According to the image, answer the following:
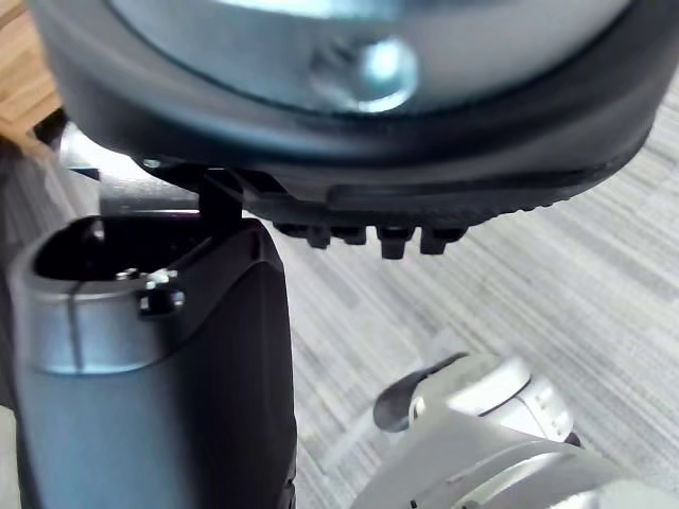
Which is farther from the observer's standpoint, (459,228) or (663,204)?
(663,204)

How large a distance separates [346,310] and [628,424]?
1.585ft

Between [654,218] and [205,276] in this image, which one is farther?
[654,218]

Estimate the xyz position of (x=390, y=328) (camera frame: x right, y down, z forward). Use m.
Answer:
(0.084, 0.130, 0.599)

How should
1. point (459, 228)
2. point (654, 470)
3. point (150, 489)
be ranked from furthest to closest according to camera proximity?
point (654, 470), point (459, 228), point (150, 489)

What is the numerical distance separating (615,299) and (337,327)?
0.478 metres

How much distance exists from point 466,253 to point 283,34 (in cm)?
60.2

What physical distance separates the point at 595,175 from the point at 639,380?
0.634 meters

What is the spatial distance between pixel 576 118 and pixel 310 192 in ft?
0.159

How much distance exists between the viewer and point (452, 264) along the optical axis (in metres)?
0.599

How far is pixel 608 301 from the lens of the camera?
0.535 meters

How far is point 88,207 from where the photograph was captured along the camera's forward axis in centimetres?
81.6

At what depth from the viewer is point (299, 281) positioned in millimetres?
654

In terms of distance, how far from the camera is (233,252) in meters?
0.061

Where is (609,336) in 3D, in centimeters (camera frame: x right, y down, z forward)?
(43.1, 12.7, 52.3)

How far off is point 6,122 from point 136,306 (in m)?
1.268

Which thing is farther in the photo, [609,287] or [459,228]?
[609,287]

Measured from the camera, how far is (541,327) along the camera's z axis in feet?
1.787

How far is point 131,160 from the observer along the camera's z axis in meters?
0.061

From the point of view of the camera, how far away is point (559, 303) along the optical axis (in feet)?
1.799

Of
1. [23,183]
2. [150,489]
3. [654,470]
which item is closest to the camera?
[150,489]

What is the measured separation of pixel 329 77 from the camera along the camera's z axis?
46 millimetres

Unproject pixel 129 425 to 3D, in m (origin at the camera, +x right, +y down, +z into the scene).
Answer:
(-0.033, 0.025, 0.048)
